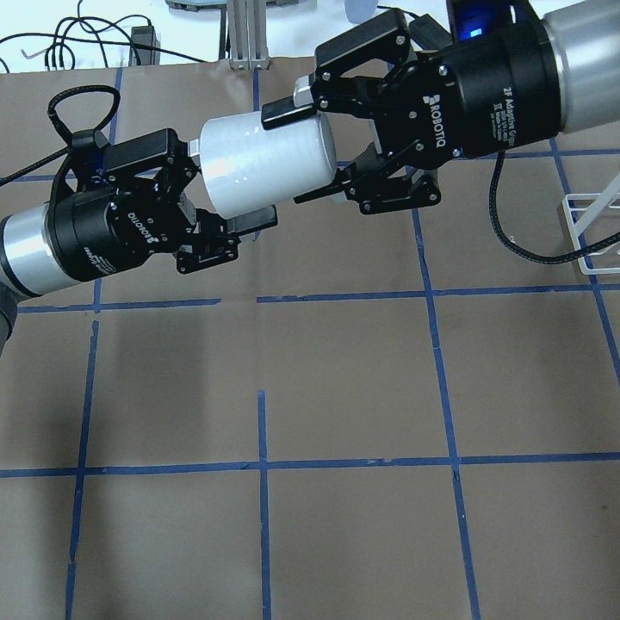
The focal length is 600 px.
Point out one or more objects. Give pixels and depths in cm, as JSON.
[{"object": "aluminium frame post", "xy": [247, 19], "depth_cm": 97.4}, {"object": "black power adapter", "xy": [145, 35], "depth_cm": 120.9}]
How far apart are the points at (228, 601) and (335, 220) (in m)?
0.557
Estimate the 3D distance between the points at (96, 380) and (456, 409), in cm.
49.4
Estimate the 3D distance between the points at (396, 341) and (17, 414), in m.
0.537
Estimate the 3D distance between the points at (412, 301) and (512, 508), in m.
0.299
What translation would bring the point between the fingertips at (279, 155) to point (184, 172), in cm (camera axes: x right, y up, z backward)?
-7.1, -0.9, -1.6
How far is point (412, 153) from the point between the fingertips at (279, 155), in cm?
9.4
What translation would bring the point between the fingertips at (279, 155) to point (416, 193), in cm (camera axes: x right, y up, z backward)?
10.1, -2.7, -0.2
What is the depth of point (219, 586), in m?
0.727
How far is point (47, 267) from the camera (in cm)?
50.3
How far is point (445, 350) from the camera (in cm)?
83.7
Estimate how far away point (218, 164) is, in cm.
41.8
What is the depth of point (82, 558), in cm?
74.8
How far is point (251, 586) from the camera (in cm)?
72.2
